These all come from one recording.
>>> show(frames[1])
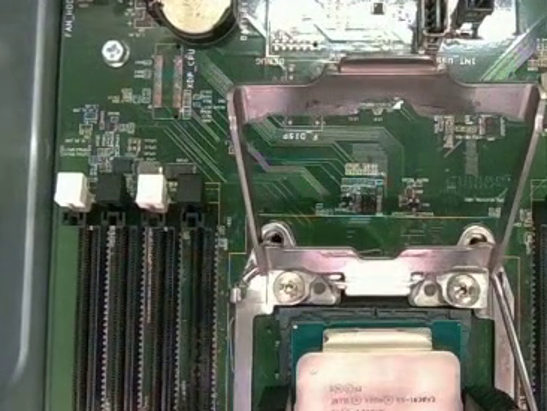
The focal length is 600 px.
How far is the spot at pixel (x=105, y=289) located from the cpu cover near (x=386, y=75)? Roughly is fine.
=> 97 mm
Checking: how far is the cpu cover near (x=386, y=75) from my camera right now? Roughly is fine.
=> 162 mm
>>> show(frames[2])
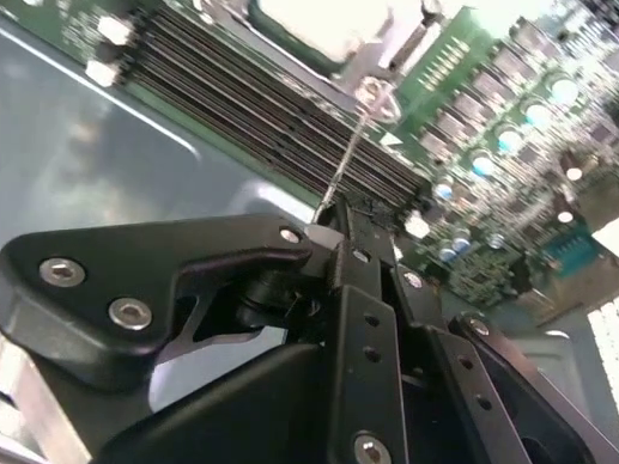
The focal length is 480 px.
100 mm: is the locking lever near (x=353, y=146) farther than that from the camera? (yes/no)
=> yes
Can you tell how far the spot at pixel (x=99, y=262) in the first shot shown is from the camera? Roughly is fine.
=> 169 mm
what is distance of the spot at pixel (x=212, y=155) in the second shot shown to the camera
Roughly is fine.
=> 224 mm
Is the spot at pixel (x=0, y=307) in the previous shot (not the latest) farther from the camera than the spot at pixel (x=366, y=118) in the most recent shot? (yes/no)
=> no
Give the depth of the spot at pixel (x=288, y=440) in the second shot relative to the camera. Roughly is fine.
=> 66 mm
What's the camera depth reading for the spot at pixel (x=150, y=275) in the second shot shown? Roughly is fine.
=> 79 mm
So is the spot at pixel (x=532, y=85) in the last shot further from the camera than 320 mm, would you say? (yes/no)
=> no
